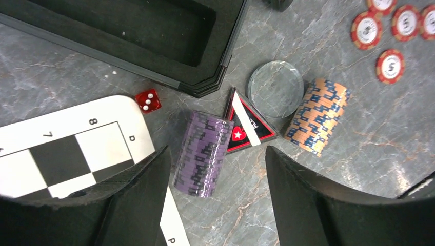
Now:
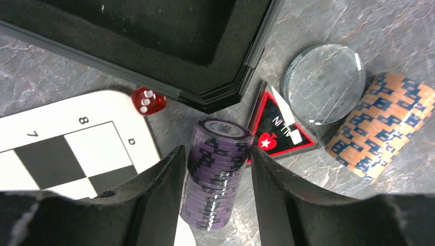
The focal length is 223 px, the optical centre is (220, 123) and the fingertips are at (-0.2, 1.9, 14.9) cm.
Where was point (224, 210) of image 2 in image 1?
[211, 179]
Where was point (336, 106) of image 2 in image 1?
[287, 105]
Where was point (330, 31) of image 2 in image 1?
[275, 53]
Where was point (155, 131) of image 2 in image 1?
[152, 129]
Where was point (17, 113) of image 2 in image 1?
[36, 117]
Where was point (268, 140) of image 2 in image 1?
[239, 132]
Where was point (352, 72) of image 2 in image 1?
[294, 80]
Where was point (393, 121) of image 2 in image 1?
[323, 109]
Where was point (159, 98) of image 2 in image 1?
[157, 100]
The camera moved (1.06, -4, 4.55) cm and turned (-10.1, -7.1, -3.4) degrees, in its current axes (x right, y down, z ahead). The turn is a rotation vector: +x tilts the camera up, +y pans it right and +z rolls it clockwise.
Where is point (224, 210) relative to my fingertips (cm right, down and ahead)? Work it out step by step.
Match in image 1: (211, 179)
Lens distortion: small
With the camera's turn undone = (211, 179) rotated by (10.1, 7.1, 3.4) degrees = (237, 139)
Disparity in y = 139 - 210 = -71 px
Pixels from centre = 139 - 123 = 16 px
Depth = (focal length * move down - pixels from centre * move ahead) / disparity = (223 * (-4) - 16 * 4.55) / (-71) = (-892 - 72.8) / (-71) = -964.8 / (-71) = 13.6 cm
Right of the camera = (x - centre x) * depth / focal length = (224 - 220) * 13.6 / 223 = 0.2 cm
Down from the camera = (y - centre y) * depth / focal length = (210 - 123) * 13.6 / 223 = 5.3 cm
From the fingertips = (right, down, depth) - fingertips = (0.2, 5.3, 13.6) - (-0.2, 1.9, 14.9) = (0.4, 3.4, -1.3) cm
Between the fingers? maybe
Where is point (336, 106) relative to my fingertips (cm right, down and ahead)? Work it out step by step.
Match in image 1: (287, 105)
Lens distortion: small
With the camera's turn undone = (287, 105) rotated by (10.1, 7.1, 3.4) degrees = (323, 68)
Disparity in y = 68 - 106 = -38 px
Pixels from centre = 68 - 123 = -55 px
Depth = (focal length * move down - pixels from centre * move ahead) / disparity = (223 * (-4) - (-55) * 4.55) / (-38) = (-892 - (-250.25)) / (-38) = -641.75 / (-38) = 16.9 cm
Right of the camera = (x - centre x) * depth / focal length = (336 - 220) * 16.9 / 223 = 8.8 cm
Down from the camera = (y - centre y) * depth / focal length = (106 - 123) * 16.9 / 223 = -1.3 cm
From the fingertips = (right, down, depth) - fingertips = (8.8, -1.3, 16.9) - (-0.2, 1.9, 14.9) = (9.0, -3.2, 2.0) cm
Between the fingers? no
